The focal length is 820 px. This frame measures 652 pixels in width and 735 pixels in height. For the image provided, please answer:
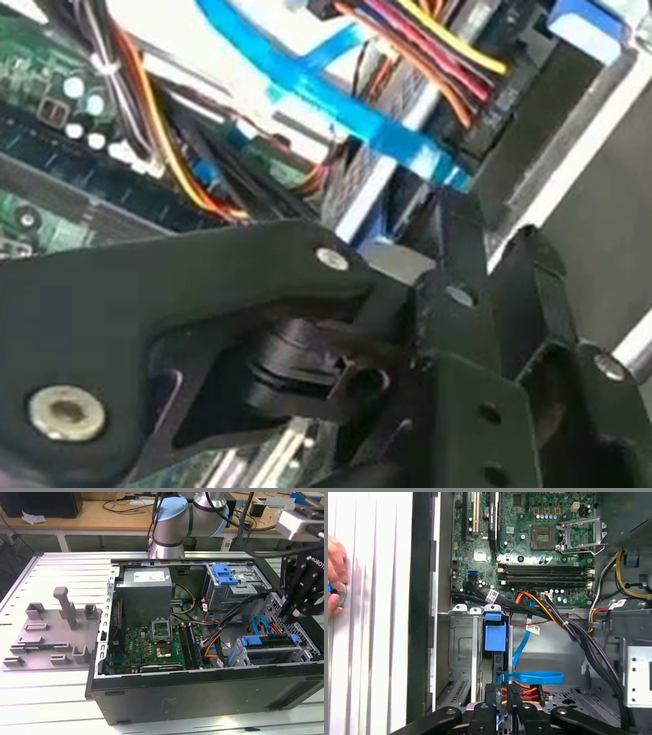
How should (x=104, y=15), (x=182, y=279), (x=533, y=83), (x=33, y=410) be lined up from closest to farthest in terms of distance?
(x=33, y=410) < (x=182, y=279) < (x=533, y=83) < (x=104, y=15)

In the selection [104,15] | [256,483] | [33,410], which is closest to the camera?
[33,410]

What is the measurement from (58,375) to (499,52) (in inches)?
5.64

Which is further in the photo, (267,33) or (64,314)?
(267,33)

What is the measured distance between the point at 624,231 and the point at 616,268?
0.66 inches

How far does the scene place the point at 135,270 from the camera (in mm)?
96

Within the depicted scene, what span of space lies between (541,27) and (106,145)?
0.219 metres

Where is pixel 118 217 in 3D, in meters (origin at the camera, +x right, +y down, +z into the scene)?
(-0.086, -0.011, 0.360)

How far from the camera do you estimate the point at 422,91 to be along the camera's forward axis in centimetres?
20.8

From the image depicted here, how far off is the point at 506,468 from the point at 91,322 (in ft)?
0.148

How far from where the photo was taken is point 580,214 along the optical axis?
1.088ft

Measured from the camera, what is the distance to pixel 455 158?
19.9cm

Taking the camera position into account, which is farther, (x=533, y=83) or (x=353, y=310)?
(x=533, y=83)

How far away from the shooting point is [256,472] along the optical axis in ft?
1.425

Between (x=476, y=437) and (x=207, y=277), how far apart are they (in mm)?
37

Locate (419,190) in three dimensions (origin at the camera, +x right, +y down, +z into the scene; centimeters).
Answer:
(2.4, -1.3, 20.7)

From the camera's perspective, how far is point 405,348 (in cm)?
11.6

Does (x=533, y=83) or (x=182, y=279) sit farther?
(x=533, y=83)

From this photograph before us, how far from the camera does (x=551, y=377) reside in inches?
5.12

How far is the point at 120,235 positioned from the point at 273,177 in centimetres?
10.1

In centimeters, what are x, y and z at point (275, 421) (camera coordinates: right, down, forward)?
(-0.7, 2.4, 11.3)

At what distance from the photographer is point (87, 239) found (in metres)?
0.390

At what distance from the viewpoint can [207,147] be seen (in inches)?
11.96
